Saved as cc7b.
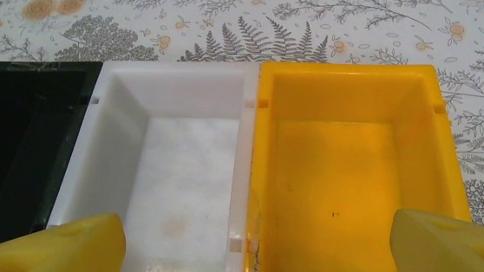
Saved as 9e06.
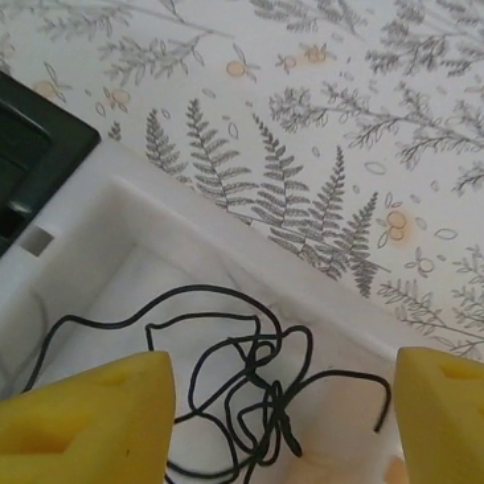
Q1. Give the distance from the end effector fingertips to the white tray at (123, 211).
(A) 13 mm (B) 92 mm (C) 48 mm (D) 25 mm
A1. B

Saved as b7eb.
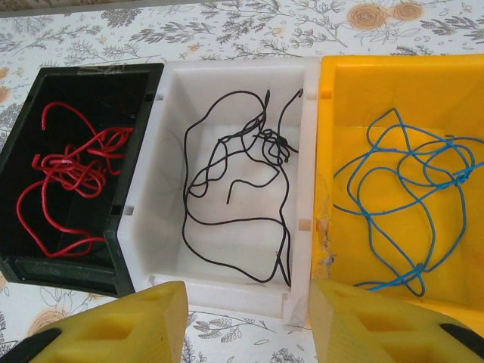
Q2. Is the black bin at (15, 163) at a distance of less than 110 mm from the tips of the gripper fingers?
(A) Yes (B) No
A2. B

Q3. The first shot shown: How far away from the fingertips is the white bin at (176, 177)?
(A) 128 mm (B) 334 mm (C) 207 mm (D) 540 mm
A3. C

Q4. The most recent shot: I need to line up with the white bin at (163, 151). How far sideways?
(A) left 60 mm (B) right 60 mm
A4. A

